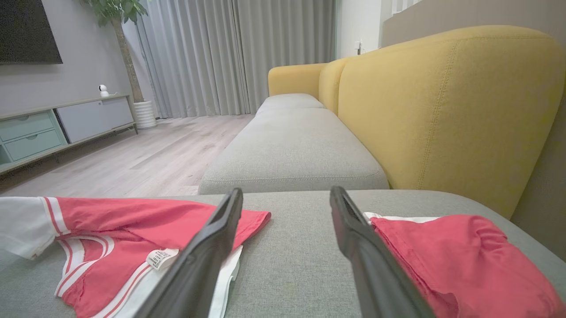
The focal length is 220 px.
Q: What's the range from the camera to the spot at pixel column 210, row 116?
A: 3.75 meters
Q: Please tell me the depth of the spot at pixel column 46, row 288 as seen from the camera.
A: 0.25 meters
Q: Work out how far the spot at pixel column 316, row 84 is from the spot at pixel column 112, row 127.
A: 2.39 meters
